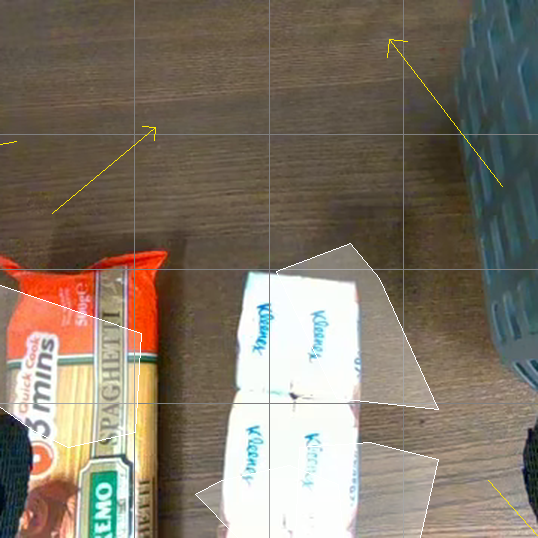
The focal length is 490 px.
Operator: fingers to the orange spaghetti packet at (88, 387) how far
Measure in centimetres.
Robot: 19.2 cm
